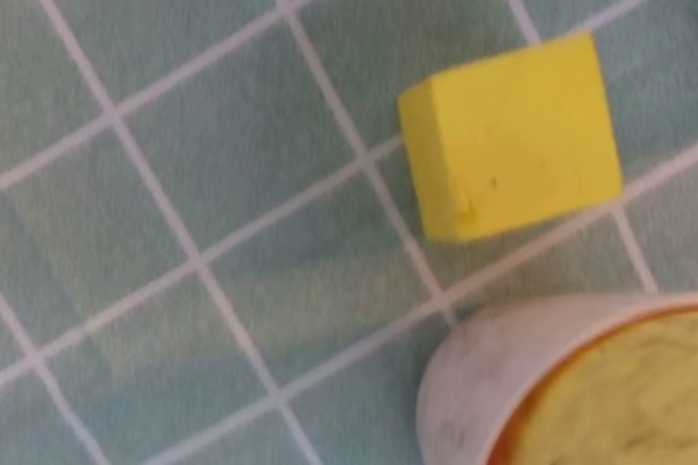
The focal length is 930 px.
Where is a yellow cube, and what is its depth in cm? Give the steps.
Position in the image: (508, 132)
Endpoints: (411, 166), (608, 115)
Apparent size = √((608 − 411)² + (166 − 115)²) = 203 px
Actual size ≈ 4.5 cm
Distance from the camera = focal length × actual size / apparent size = 930 × 4.5 / 203 = 20.6 cm
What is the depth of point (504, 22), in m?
0.226
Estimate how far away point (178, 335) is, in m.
0.235
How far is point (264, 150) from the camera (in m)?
0.228
